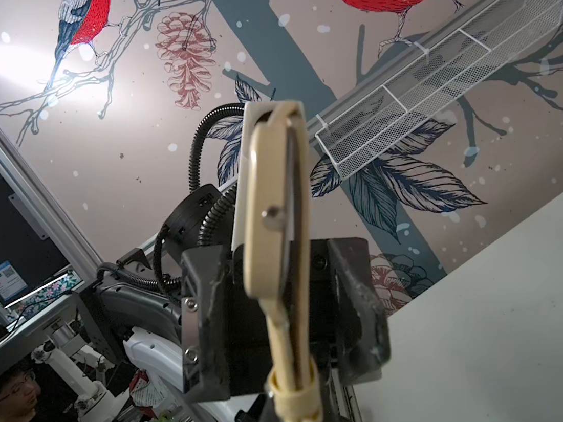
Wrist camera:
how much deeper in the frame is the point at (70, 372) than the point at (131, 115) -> It's 50.6 centimetres deeper.
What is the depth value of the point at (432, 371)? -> That's 47.1 centimetres.
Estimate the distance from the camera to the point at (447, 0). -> 62.8 centimetres from the camera.
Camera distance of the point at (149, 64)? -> The camera is 65.2 centimetres from the point at (149, 64).
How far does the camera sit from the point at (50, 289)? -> Roughly 83.8 centimetres.
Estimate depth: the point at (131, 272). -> Roughly 42.7 centimetres from the viewpoint.
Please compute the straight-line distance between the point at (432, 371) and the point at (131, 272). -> That's roughly 41.4 centimetres.
